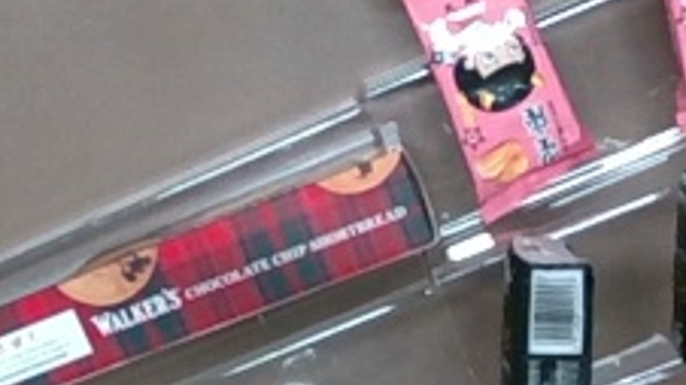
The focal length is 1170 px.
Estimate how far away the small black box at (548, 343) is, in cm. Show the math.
Real size ≈ 3.2 cm
Edge pixels: (502, 342), (590, 345)
Size in pixels = √((590 - 502)² + (345 - 342)²) = 88 px
Distance from the camera = focal length × real size / size in pixels = 1170 × 3.2 / 88 = 42.5 cm
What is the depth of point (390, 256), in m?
0.465
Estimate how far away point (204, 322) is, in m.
0.473
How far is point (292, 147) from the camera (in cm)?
56.1
